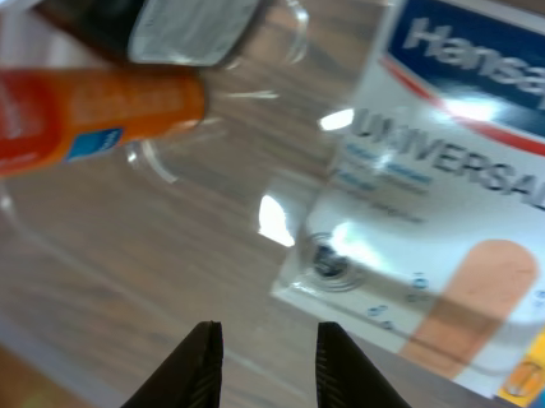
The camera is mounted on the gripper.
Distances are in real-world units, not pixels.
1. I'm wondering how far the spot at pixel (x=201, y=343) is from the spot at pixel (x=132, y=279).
approx 155 mm
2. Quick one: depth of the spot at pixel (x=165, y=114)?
It's about 149 mm away.
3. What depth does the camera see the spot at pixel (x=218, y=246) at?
I'd estimate 198 mm.
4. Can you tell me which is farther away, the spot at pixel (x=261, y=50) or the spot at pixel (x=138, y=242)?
The farther one is the spot at pixel (x=138, y=242).
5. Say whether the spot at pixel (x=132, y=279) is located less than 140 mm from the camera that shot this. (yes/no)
no
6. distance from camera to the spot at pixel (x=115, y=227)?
Around 215 mm.
